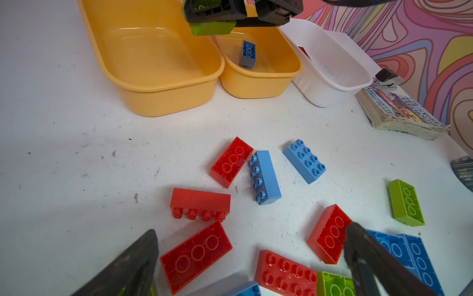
> camera-relative depth of the white tub near (334, 64) versus the green brick near (404, 201): closer or farther?
Farther
> So if the book near (395, 112) were to go to where the white tub near (334, 64) is, what's that move in the camera's left/right, up/down and forward/back?
11.6 cm to the left, 13.0 cm up, 5.0 cm forward
> The green brick near (404, 201) remains still. In the picture, must the book travel down or up to get to it?
Down
> Is the width of the green brick near (404, 201) smaller than 9 cm? Write 1 for yes and 0 for no.
1
